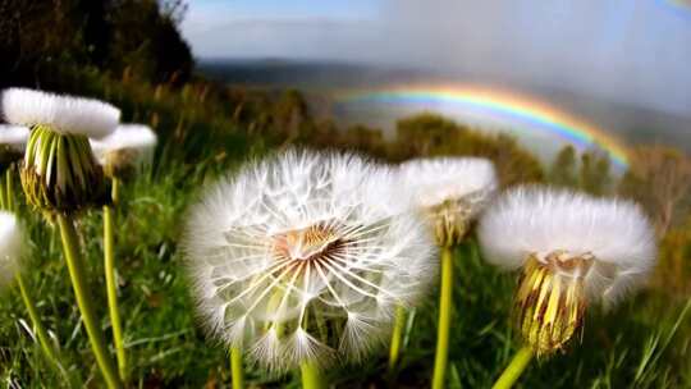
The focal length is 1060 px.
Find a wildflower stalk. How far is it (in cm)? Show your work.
Location: (111, 277)
Opposite edges: (114, 177), (122, 379)
Apparent size = sqrt((122 - 114)^2 + (379 - 177)^2) = 202 px
Real size ≈ 6.0 cm
Depth = focal length * real size / apparent size = 1060 * 6.0 / 202 = 31.5 cm
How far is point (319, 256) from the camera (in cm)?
23.7
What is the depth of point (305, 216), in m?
0.24
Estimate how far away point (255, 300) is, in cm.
23.4
